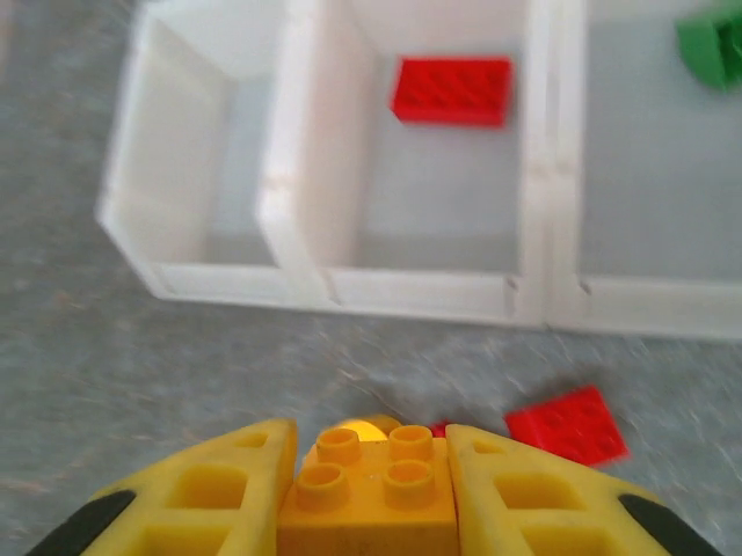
Input: From the camera's view, is it untrue that the red square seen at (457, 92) is not to the right of the green lego seen at (710, 34)?
Output: No.
Input: Which piece, left or right, would the yellow brick seen at (369, 498) land in if the picture were sliced top to bottom at a point between the green lego seen at (710, 34) and the yellow brick seen at (369, 498)?
Output: Left.
Input: If someone viewed this photo upside down, would the yellow brick seen at (369, 498) look lower than the red square to them?
Output: No.
Input: Adding atmospheric haze in post, where far objects fade toward gray, which of the yellow brick seen at (369, 498) or the red square would fade more toward gray?
Output: The red square.
Input: Were the two exactly the same model, which would appear tinier in this gripper's view, the red square or the yellow brick seen at (369, 498)?
Output: The red square.
